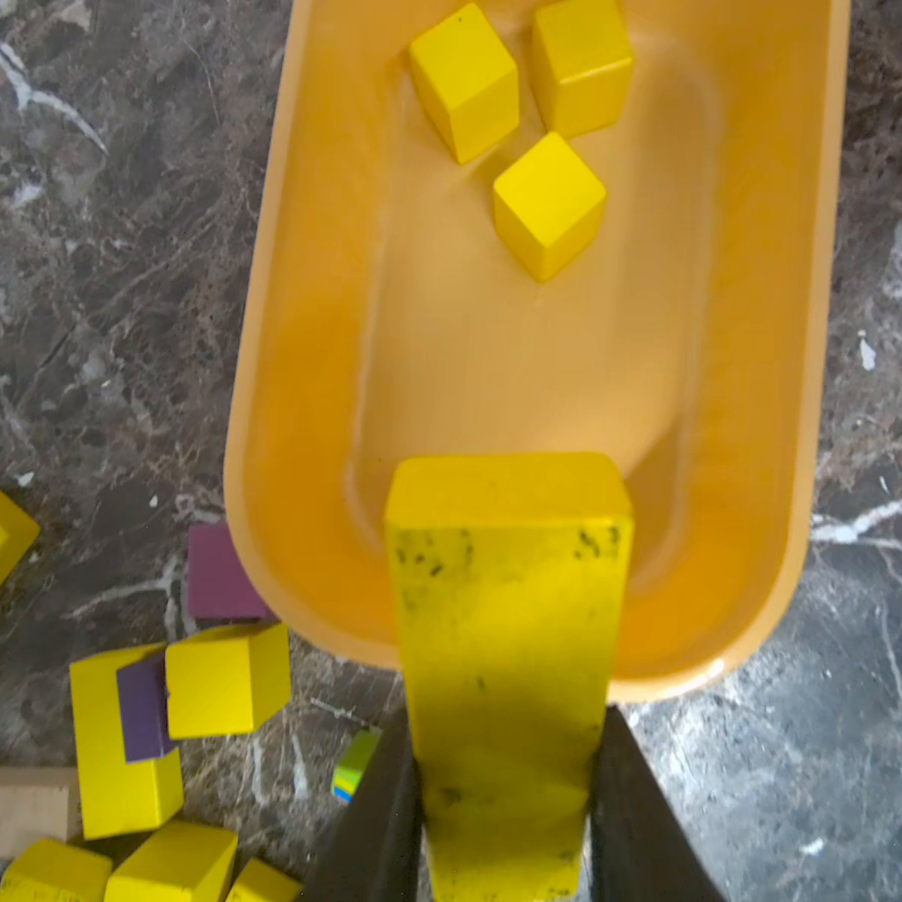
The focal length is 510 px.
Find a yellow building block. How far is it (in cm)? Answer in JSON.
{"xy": [506, 534], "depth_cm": 5.7}
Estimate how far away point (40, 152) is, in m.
0.223
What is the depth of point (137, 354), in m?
0.215
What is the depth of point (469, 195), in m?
0.212
